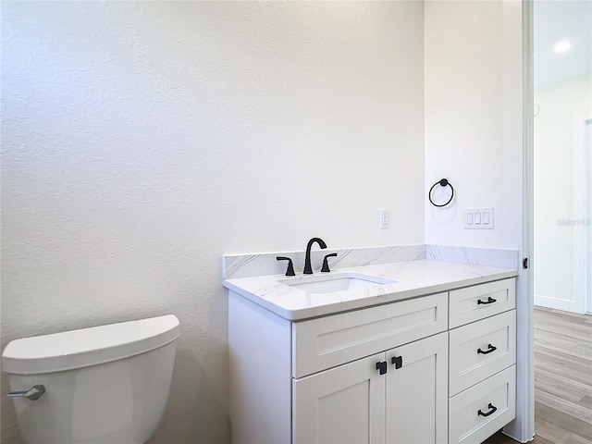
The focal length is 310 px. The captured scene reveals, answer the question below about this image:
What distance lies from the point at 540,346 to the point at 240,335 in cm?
263

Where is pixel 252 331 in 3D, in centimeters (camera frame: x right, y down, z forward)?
(-15, 39, 108)

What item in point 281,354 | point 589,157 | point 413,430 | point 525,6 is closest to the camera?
point 281,354

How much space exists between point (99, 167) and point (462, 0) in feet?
6.78

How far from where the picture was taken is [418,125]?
76.6 inches

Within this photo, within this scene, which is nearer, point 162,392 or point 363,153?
point 162,392

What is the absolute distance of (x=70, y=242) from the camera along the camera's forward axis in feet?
3.34

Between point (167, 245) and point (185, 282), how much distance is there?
0.53 ft

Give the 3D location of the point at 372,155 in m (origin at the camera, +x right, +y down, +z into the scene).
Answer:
(0.43, -0.38, 1.75)

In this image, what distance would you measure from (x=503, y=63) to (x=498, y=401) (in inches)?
64.7

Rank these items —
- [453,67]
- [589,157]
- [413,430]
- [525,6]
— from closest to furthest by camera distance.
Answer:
[413,430]
[525,6]
[453,67]
[589,157]

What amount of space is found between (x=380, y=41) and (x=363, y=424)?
189cm

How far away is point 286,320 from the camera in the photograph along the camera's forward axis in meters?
0.87

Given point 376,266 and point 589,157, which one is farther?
point 589,157

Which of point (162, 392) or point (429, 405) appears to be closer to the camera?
point (162, 392)

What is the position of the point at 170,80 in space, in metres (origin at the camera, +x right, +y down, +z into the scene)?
(-0.49, -0.55, 1.19)

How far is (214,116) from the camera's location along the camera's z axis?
4.21ft

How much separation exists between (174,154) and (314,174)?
66 centimetres

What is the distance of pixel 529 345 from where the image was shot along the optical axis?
150 cm

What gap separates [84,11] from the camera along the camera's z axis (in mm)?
1043

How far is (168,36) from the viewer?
3.91ft

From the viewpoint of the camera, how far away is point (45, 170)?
0.99 meters

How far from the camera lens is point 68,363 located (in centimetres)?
79
